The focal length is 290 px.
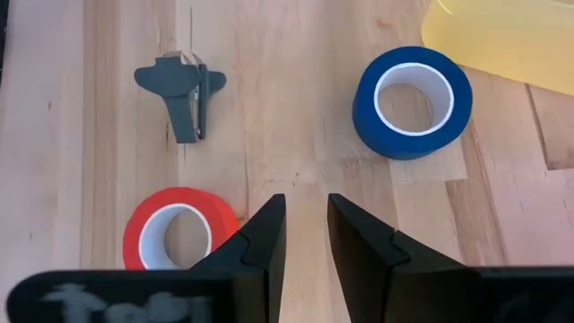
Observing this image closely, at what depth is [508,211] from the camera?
0.540 feet

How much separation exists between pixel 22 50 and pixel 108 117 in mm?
96

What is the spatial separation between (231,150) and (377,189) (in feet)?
0.309

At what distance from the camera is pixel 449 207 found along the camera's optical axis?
0.169 meters

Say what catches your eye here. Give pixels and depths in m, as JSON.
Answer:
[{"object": "blue tape roll", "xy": [412, 101], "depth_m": 0.182}, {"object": "red tape roll", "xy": [176, 235], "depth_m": 0.185}, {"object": "dark staple remover", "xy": [184, 87], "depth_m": 0.161}]

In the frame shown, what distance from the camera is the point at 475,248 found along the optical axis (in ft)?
0.536

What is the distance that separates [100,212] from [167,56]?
0.375ft

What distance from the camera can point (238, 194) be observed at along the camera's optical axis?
0.185m

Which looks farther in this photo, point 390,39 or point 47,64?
point 47,64

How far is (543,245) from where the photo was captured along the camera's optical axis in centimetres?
15.9

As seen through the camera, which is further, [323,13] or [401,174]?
[323,13]

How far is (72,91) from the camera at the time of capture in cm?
21.2

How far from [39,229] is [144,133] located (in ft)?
0.316

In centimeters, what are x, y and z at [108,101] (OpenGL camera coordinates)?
(-12.6, 4.1, -20.7)

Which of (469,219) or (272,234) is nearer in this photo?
(272,234)

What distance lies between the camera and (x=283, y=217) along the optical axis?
0.087 metres

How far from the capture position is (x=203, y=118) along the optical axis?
19.3 centimetres

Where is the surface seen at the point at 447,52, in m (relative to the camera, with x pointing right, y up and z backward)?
(0.100, 0.066, -0.178)
